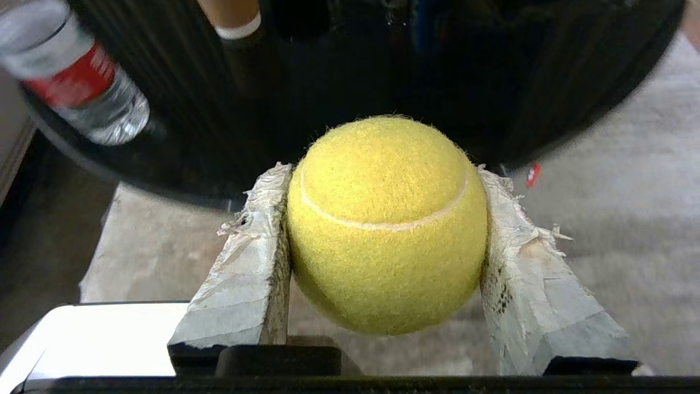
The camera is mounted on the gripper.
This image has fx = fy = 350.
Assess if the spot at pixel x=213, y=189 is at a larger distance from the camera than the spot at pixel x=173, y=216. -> No.
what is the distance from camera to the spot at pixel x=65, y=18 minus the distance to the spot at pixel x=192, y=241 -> About -19.9 inches.
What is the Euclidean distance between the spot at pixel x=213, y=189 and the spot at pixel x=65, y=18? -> About 6.7 inches.
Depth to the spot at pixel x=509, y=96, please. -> About 13.7 inches.
